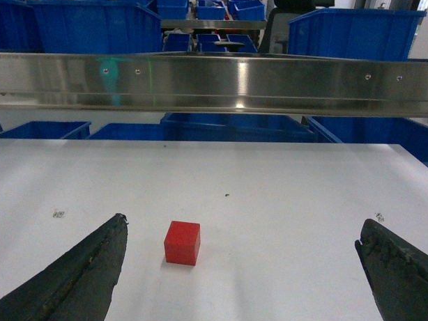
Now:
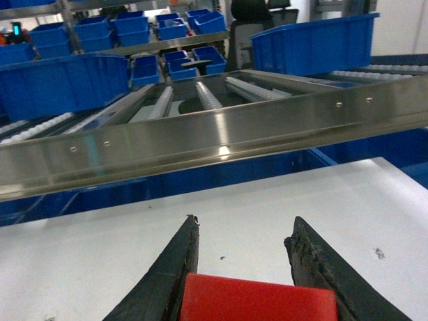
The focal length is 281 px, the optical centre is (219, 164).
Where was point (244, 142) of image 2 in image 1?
[264, 97]
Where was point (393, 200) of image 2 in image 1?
[403, 179]
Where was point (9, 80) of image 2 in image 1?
[51, 15]
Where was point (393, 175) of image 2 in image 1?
[408, 160]
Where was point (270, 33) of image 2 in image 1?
[310, 16]
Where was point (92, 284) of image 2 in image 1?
[102, 194]
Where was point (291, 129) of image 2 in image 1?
[316, 93]
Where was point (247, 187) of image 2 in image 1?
[261, 146]
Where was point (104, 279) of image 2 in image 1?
[113, 192]
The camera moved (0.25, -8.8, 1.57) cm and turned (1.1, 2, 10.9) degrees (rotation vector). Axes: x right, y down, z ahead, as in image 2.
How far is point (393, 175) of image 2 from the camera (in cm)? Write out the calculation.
Same point in image 1: (408, 160)
Lens distortion: small
Without the rotation = (408, 160) rotated by (-1.1, -2, -10.9) degrees = (390, 131)
Shift in y = 131 − 175 = -44 px
Pixels from centre = 131 − 164 = -33 px
Depth = (focal length × move down − pixels from centre × move ahead) / shift = (281 × (-8.8) − (-33) × 1.57) / (-44) = (-2472.8 − (-51.81)) / (-44) = -2420.99 / (-44) = 55.0 cm
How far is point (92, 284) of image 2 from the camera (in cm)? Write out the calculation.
Same point in image 1: (102, 194)
Lens distortion: small
Without the rotation = (102, 194) rotated by (-1.1, -2, -10.9) degrees = (98, 223)
Shift in y = 223 − 284 = -61 px
Pixels from centre = 223 − 164 = 59 px
Depth = (focal length × move down − pixels from centre × move ahead) / shift = (281 × (-8.8) − 59 × 1.57) / (-61) = (-2472.8 − 92.63) / (-61) = -2565.43 / (-61) = 42.1 cm
